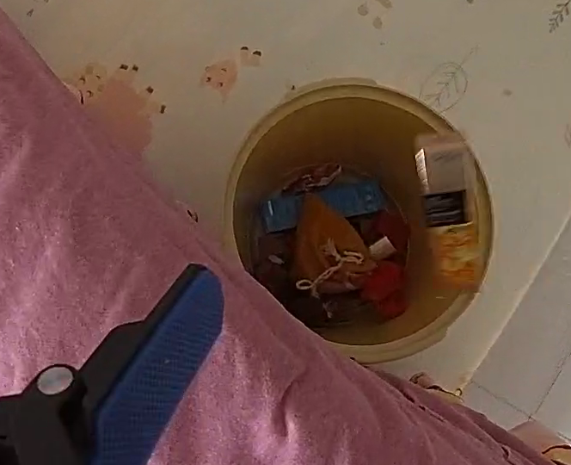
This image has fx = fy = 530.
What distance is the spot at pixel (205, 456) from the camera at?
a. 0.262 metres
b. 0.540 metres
a. 0.262 metres
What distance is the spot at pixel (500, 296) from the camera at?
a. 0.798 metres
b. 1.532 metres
a. 0.798 metres
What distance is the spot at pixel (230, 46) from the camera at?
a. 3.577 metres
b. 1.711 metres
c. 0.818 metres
c. 0.818 metres
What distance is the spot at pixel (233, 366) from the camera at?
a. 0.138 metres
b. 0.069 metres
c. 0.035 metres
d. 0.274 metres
d. 0.274 metres
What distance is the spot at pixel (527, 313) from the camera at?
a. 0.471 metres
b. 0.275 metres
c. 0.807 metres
c. 0.807 metres
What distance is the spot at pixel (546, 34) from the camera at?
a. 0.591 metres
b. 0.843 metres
b. 0.843 metres
